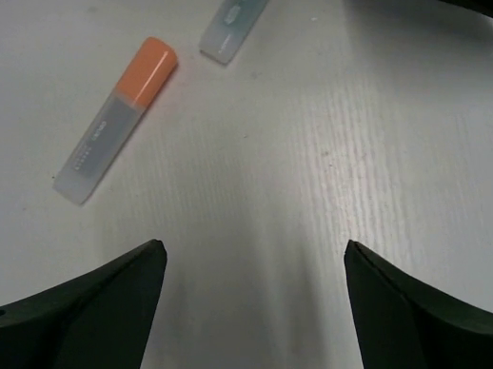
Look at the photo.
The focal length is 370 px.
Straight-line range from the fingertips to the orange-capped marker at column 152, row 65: 15.3 cm.
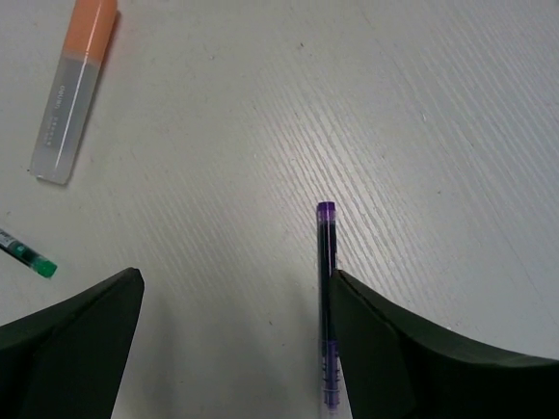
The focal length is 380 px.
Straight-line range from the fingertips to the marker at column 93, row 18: 18.2 cm.
